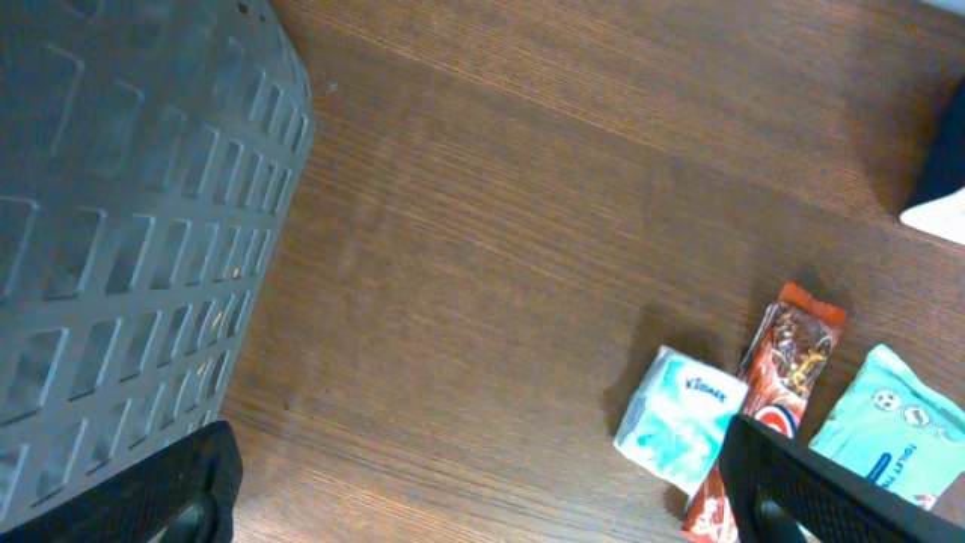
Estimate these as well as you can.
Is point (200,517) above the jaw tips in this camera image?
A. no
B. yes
A
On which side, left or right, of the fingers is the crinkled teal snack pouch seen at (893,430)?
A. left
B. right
B
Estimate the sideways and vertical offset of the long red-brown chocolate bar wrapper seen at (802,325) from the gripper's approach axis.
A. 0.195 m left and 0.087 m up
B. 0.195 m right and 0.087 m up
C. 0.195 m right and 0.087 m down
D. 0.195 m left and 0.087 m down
C
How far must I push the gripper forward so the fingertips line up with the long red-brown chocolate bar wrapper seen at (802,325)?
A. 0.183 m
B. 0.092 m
A
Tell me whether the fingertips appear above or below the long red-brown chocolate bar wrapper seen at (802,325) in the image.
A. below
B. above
A
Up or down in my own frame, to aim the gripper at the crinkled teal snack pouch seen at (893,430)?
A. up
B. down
B
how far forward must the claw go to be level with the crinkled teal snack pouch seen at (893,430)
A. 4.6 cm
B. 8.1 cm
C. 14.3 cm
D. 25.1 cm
C
